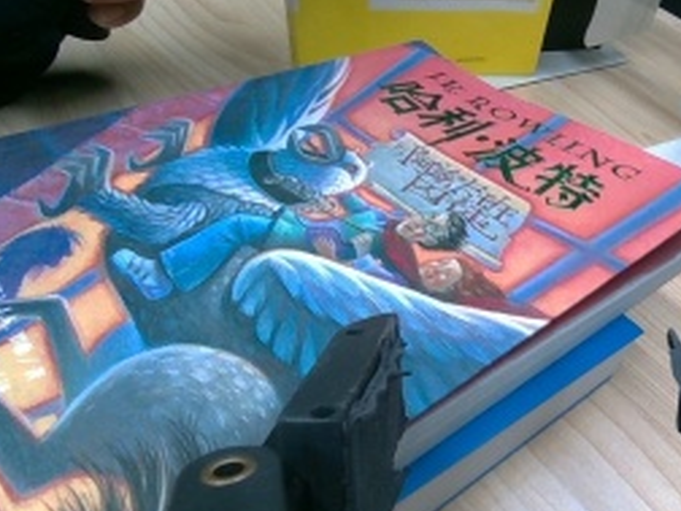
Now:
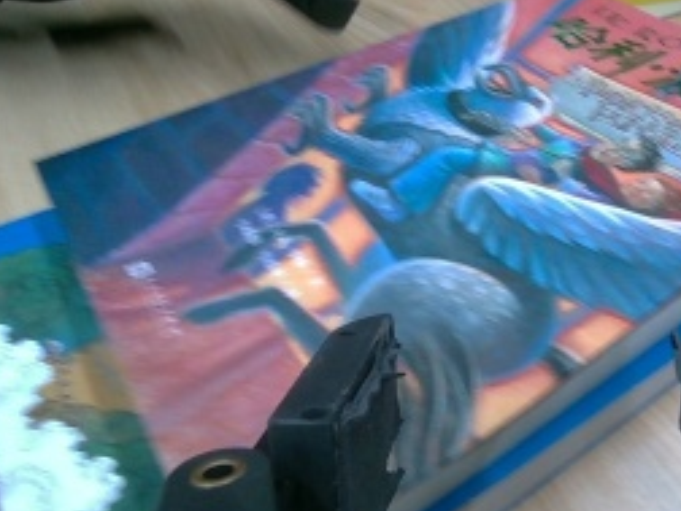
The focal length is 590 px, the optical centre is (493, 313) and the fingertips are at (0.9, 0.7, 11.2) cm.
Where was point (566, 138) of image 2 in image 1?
[373, 210]
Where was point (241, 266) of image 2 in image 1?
out of view
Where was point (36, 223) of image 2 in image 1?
out of view
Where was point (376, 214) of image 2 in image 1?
[135, 291]
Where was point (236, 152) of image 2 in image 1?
out of view
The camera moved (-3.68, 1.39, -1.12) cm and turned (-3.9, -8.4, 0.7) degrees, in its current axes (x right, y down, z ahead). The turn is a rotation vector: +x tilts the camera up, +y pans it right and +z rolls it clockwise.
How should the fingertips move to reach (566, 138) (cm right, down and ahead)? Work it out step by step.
Same point in image 1: (373, 210)
Lens distortion: small
Without the rotation = (373, 210) rotated by (3.9, 8.4, -0.7) degrees = (459, 171)
Shift in x = 459 - 566 = -107 px
Pixels from centre = 459 - 493 = -34 px
Depth = (focal length * move right - pixels from centre * move ahead) / shift = (590 * (-3.68) - (-34) * (-1.12)) / (-107) = (-2171.2 - 38.08) / (-107) = -2209.28 / (-107) = 20.6 cm
Right of the camera = (x - centre x) * depth / focal length = (566 - 493) * 20.6 / 590 = 2.5 cm
Down from the camera = (y - centre y) * depth / focal length = (138 - 313) * 20.6 / 590 = -6.1 cm
Offset = (right, down, depth) - fingertips = (2.5, -6.1, 20.6) - (0.9, 0.7, 11.2) = (1.6, -6.8, 9.4) cm
Between the fingers? no
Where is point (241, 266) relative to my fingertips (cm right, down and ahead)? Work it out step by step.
Same point in image 1: out of view, so can't triangulate
Depth by eye ~ 16.4 cm
Right of the camera = (x - centre x) * depth / focal length = (241 - 493) * 16.4 / 590 = -7.0 cm
Down from the camera = (y - centre y) * depth / focal length = (266 - 313) * 16.4 / 590 = -1.3 cm
Offset = (right, down, depth) - fingertips = (-7.0, -1.3, 16.4) - (0.9, 0.7, 11.2) = (-7.9, -2.0, 5.2) cm
Between the fingers? no
